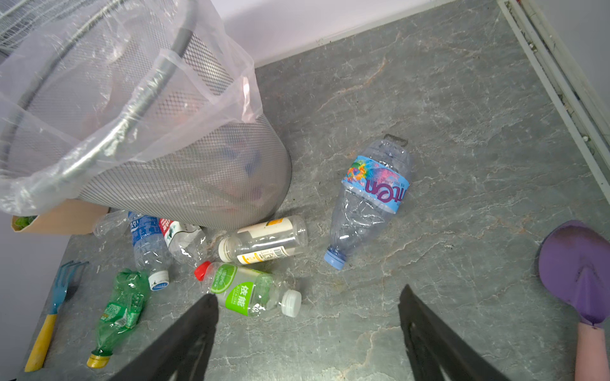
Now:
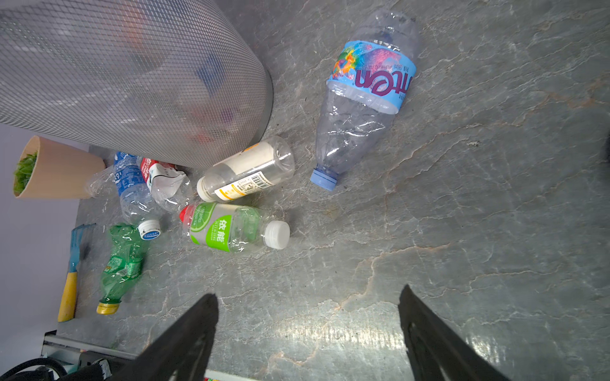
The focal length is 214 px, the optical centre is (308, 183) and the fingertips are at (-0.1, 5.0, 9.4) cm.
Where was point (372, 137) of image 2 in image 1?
[375, 228]
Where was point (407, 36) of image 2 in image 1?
[404, 163]
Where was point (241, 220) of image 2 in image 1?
[262, 287]
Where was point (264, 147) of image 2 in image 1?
[286, 224]
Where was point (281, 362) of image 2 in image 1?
out of view
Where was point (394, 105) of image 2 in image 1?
[393, 210]
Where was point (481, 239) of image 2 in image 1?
[455, 325]
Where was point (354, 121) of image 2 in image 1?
[360, 212]
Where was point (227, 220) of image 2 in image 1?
[249, 287]
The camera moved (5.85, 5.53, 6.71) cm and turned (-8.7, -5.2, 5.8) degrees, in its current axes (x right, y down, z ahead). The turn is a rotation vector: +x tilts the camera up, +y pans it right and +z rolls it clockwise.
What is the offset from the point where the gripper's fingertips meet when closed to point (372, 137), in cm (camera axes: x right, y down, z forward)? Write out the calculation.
Match in image 1: (375, 228)
Lens distortion: small, but non-square pixels can throw off triangulation
Depth ≈ 24.2 cm
Right of the camera ≈ 7.3 cm
Down from the camera ≈ -4.9 cm
From the fingertips = (right, down, depth) − fingertips = (7.3, -4.9, 24.2) − (-0.1, 5.0, 9.4) = (7.4, -9.9, 14.8) cm
Would closing now pinch that exact spot? no
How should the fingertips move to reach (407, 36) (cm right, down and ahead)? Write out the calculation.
Match in image 1: (404, 163)
Lens distortion: small, but non-square pixels can throw off triangulation
Depth ≈ 22.7 cm
Right of the camera ≈ 10.5 cm
Down from the camera ≈ -14.6 cm
From the fingertips = (right, down, depth) − fingertips = (10.5, -14.6, 22.7) − (-0.1, 5.0, 9.4) = (10.6, -19.6, 13.3) cm
Would closing now pinch that exact spot? no
